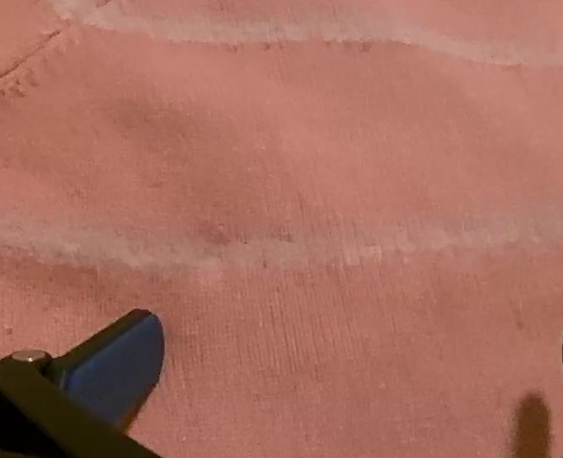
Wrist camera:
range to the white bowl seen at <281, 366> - Not in view
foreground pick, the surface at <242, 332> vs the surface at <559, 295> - The surface at <242, 332>
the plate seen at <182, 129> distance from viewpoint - Not in the image
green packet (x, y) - Not in the image
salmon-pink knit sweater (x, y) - <339, 113>
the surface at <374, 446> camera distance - 13.2 centimetres
